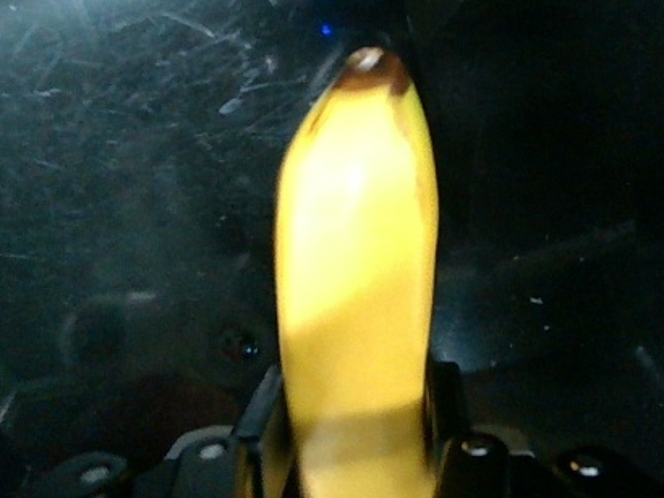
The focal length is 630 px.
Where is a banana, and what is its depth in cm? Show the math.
Position in the image: (355, 220)
Edges: (277, 295), (431, 295)
Span in pixels = 431 - 277 = 154 px
True span ≈ 3.3 cm
Distance = focal length × true span / span in pixels = 630 × 3.3 / 154 = 13.5 cm
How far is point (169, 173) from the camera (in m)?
0.156
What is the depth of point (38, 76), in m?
0.145
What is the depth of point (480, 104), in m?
0.155
